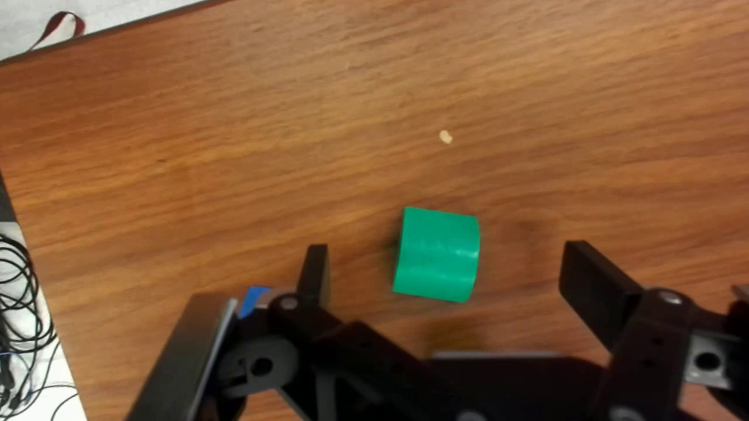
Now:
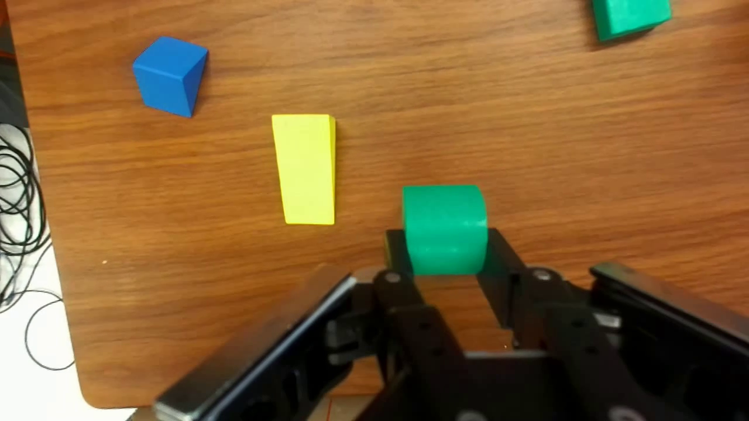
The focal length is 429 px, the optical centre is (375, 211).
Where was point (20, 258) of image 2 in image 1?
[33, 354]
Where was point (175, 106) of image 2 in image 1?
hidden
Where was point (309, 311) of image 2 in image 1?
on the gripper
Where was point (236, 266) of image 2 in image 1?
out of view
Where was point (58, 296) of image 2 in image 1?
[75, 386]
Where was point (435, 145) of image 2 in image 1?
hidden
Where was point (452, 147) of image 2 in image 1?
hidden
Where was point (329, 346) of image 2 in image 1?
on the gripper
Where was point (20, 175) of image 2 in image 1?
[21, 268]
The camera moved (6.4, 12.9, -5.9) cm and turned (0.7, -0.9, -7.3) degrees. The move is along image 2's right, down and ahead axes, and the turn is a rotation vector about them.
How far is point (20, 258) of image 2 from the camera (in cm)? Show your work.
Same point in image 1: (33, 354)
Lens distortion: small
With the camera's turn undone = (33, 354) rotated by (-0.7, 0.9, 7.3) degrees = (27, 314)
Shift in y = 314 - 258 = 56 px
Pixels from centre = 314 - 211 = 103 px
Depth = (focal length × move down - pixels from centre × move ahead) / shift = (429 × 12.9 - 103 × (-5.9)) / 56 = (5534.1 - (-607.7)) / 56 = 6141.8 / 56 = 109.7 cm
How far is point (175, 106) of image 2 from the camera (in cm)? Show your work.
Same point in image 1: hidden, so can't triangulate
Depth by eye ≈ 25.1 cm
